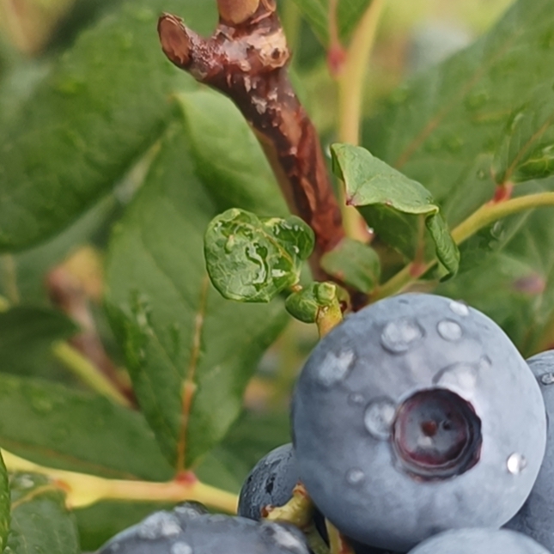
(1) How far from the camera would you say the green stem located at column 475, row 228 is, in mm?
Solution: Approximately 99 mm.
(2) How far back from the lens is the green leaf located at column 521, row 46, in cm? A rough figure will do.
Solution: 12 cm.
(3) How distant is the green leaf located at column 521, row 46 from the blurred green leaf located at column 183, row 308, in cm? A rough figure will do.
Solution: 4 cm
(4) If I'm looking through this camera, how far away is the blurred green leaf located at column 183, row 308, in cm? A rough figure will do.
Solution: 12 cm from the camera.
